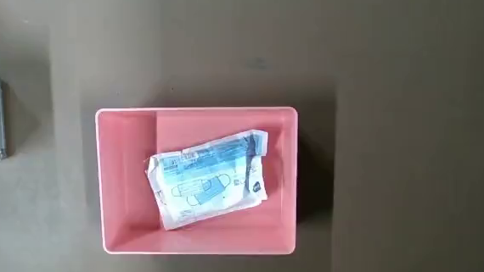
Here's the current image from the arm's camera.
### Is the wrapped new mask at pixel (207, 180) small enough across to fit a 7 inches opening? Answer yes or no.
Yes

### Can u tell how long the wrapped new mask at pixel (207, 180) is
8.3 inches

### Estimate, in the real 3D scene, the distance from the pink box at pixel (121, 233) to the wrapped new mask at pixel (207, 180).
7.4 inches

